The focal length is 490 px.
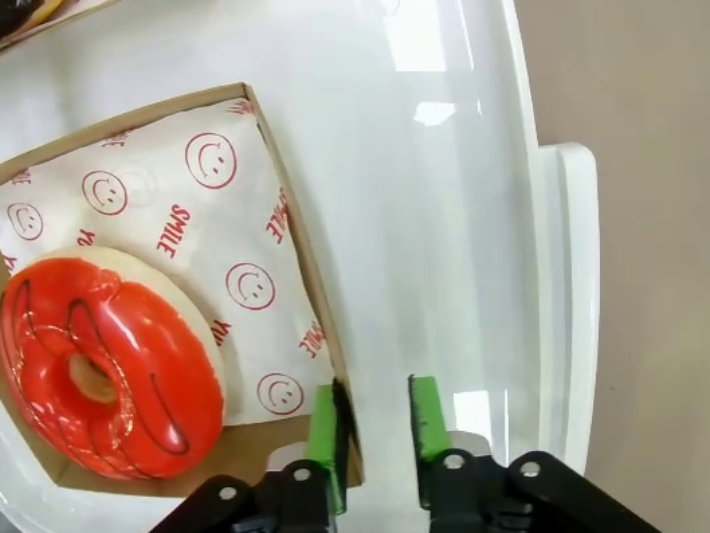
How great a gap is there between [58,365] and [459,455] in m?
0.134

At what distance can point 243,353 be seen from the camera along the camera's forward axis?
6.52 inches

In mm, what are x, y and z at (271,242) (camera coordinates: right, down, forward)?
(-26, -8, 150)

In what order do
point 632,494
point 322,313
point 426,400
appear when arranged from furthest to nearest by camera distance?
point 632,494 > point 322,313 > point 426,400

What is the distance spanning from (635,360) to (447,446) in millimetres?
106

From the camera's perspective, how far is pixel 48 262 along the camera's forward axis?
13.8 centimetres

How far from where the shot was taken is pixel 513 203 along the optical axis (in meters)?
0.141

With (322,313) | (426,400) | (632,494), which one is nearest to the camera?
(426,400)

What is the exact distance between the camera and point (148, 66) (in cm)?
13.6

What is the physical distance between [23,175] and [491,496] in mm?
178

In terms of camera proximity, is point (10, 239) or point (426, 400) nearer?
point (426, 400)

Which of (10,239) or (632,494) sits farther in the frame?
(632,494)

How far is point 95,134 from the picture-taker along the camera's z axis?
0.440 feet

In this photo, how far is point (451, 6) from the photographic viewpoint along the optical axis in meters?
0.124

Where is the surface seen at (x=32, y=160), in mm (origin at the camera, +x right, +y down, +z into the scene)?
(-109, -37, 137)

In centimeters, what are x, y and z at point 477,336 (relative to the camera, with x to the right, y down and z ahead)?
(4.1, 2.3, 15.9)

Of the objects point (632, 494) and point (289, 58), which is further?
point (632, 494)

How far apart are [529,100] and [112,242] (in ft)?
0.457

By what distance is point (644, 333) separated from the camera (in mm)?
165

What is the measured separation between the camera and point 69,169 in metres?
0.143

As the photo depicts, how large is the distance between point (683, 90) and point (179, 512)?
0.634 ft

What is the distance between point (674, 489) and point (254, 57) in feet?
0.888

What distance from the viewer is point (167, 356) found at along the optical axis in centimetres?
14.2
